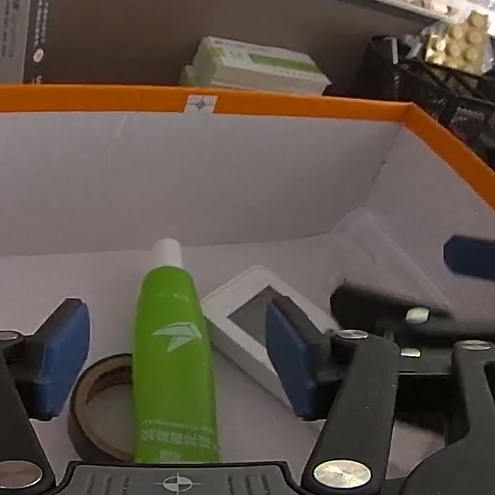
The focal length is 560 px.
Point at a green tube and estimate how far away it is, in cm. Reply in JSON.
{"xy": [172, 349], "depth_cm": 22.5}
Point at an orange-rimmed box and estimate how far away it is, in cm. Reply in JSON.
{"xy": [10, 200], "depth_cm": 26.1}
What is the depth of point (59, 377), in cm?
9.9
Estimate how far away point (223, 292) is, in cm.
27.3
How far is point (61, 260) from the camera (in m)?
0.290
